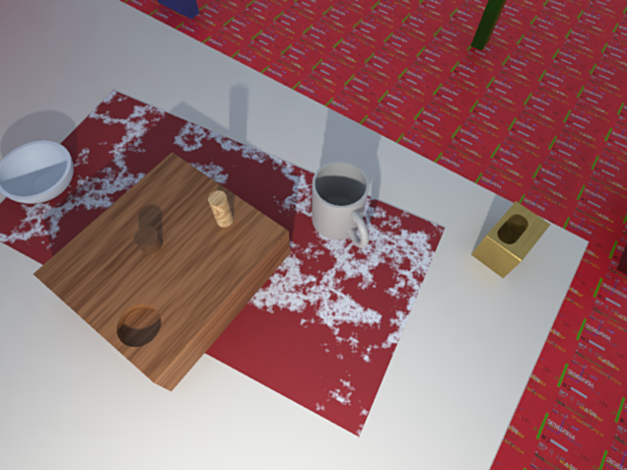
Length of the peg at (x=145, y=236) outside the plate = 1.9 centimeters
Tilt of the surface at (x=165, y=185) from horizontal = 0°
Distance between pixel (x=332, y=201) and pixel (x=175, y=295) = 24.4 centimeters
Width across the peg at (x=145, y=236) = 2.6 centimeters
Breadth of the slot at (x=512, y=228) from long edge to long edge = 2.4 centimeters
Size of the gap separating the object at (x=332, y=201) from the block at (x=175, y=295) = 4.8 centimeters
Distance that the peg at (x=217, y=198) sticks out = 4.8 centimeters
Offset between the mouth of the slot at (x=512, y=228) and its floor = 4.4 centimeters
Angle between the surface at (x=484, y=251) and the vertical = 0°
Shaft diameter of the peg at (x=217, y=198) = 2.0 centimeters
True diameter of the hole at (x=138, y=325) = 4.6 centimeters
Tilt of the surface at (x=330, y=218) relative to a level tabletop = 90°
